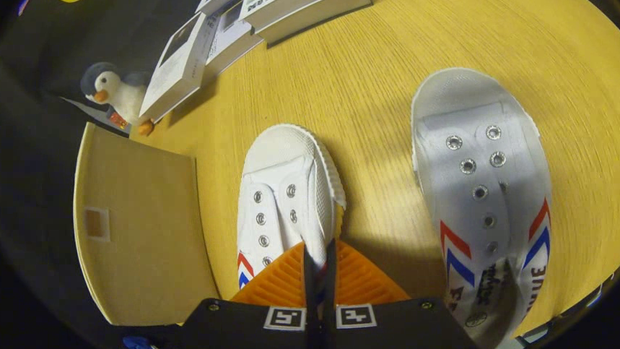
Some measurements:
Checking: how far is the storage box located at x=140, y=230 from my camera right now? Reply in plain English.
The camera's distance to the storage box located at x=140, y=230 comes out to 0.209 m.
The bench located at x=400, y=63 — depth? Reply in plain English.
The bench located at x=400, y=63 is at a depth of 0.187 m.
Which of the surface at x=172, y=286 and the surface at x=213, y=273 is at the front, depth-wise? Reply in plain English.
Measured from the camera, the closer of the surface at x=172, y=286 and the surface at x=213, y=273 is the surface at x=172, y=286.
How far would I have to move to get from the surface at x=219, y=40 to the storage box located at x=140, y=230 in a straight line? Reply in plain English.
The distance from the surface at x=219, y=40 to the storage box located at x=140, y=230 is 0.363 m.
